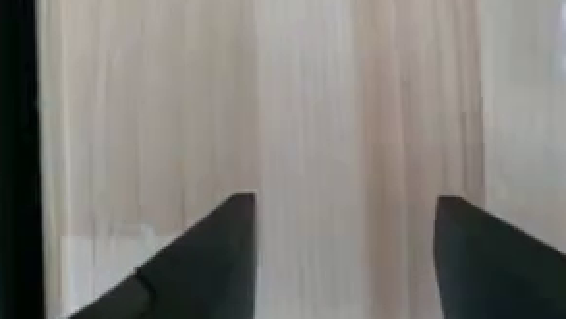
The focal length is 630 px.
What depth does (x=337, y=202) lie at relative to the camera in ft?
0.433

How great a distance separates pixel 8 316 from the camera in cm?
14.0

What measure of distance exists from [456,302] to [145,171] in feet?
0.235

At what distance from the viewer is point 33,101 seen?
0.139m

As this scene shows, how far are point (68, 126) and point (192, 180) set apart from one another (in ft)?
0.099

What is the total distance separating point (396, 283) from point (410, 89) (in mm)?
40

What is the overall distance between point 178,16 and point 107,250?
0.053m

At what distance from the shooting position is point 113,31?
135mm

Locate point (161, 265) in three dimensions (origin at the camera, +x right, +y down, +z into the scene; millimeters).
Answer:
(-15, 13, 78)

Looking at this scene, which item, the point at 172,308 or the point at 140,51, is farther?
the point at 140,51

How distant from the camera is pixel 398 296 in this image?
0.432ft

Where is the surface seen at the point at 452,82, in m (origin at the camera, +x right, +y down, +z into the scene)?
(0.035, -0.016, 0.127)

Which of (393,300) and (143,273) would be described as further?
(393,300)

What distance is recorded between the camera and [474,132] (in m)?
0.127

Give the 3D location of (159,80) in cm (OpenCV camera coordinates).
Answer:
(-2.7, -1.7, 13.5)

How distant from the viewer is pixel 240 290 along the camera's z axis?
89mm

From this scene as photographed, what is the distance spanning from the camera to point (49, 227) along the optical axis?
5.52 inches

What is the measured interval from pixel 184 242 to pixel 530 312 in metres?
0.044

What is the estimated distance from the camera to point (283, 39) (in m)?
0.131
